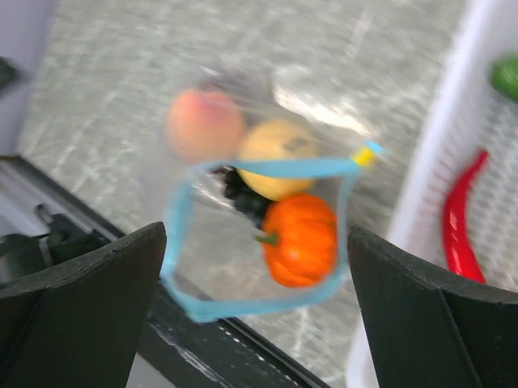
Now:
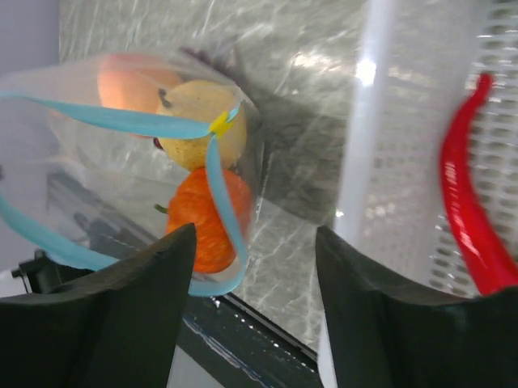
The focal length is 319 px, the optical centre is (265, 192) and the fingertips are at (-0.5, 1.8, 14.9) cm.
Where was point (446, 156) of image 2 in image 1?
[450, 207]
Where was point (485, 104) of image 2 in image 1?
[478, 172]
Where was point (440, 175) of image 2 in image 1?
[444, 221]
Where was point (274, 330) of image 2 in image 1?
[261, 345]
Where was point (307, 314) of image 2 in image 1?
[300, 329]
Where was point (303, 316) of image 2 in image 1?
[294, 331]
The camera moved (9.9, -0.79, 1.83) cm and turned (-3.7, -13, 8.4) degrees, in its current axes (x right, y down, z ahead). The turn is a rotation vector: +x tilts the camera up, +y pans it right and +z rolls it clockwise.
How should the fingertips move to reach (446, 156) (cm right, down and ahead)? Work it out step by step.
Match in image 1: (450, 207)
Lens distortion: small
With the camera's turn undone = (450, 207) rotated by (3.7, 13, -8.4) degrees = (563, 149)
Shift in x = 563 - 446 = 117 px
Pixels from centre = 563 - 265 = 298 px
Depth = (focal length · move right - pixels from centre · move ahead) / shift = (319 · 9.9 - 298 · 1.83) / 117 = (3158.1 - 545.34) / 117 = 2612.76 / 117 = 22.3 cm
Right of the camera = (x - centre x) · depth / focal length = (446 - 265) · 22.3 / 319 = 12.7 cm
Down from the camera = (y - centre y) · depth / focal length = (156 - 192) · 22.3 / 319 = -2.5 cm
From the fingertips = (right, down, depth) - fingertips = (12.7, -2.5, 22.3) - (-0.5, 1.8, 14.9) = (13.2, -4.3, 7.4) cm
Would closing now pinch that exact spot? no
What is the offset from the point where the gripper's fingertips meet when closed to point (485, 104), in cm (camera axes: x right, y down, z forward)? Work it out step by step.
Match in image 1: (478, 172)
Lens distortion: small
With the camera's turn undone = (478, 172) rotated by (3.7, 13, -8.4) degrees = (598, 101)
Shift in x = 598 - 485 = 113 px
Pixels from centre = 598 - 265 = 333 px
Depth = (focal length · move right - pixels from centre · move ahead) / shift = (319 · 9.9 - 333 · 1.83) / 113 = (3158.1 - 609.39) / 113 = 2548.71 / 113 = 22.6 cm
Right of the camera ≈ 15.8 cm
Down from the camera ≈ -6.3 cm
From the fingertips = (right, down, depth) - fingertips = (15.8, -6.3, 22.6) - (-0.5, 1.8, 14.9) = (16.3, -8.1, 7.7) cm
Would closing now pinch that exact spot? no
